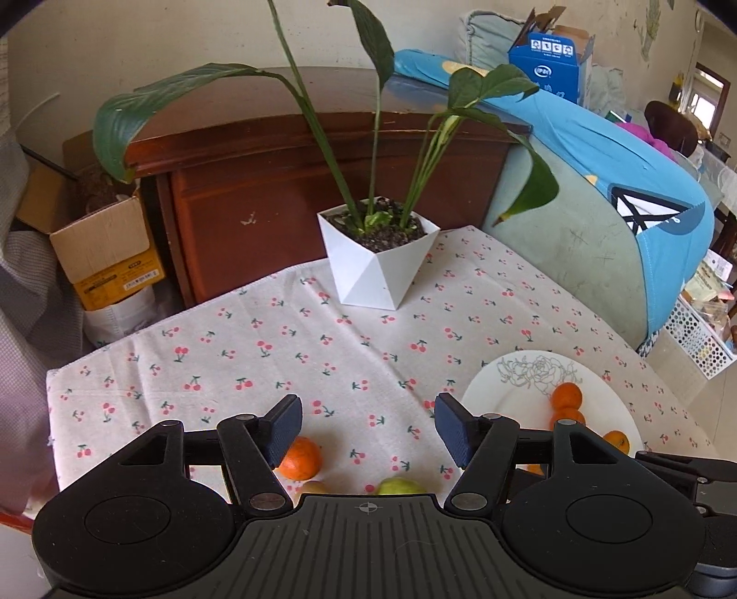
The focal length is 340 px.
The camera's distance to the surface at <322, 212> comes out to 316mm.
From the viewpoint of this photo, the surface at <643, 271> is 339mm away.
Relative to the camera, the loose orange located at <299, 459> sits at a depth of 203mm.
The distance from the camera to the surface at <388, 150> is 317mm.
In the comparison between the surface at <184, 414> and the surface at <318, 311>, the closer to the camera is the surface at <184, 414>.
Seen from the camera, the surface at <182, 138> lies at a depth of 189mm.
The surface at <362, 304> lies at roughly 343mm from the camera.
